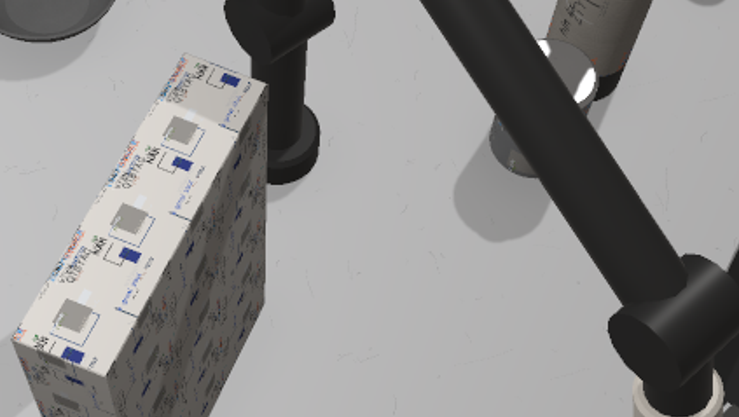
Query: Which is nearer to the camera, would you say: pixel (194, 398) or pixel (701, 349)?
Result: Pixel (701, 349), by the look of it.
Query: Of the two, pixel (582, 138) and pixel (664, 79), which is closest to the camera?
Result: Pixel (582, 138) is nearer.
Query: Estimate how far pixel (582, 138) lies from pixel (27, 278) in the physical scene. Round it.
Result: My estimate is 52 cm.
